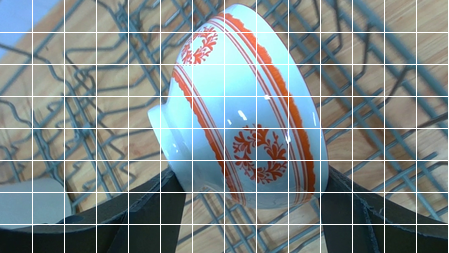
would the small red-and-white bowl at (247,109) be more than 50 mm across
Yes.

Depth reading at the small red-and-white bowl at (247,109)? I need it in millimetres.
103 mm.

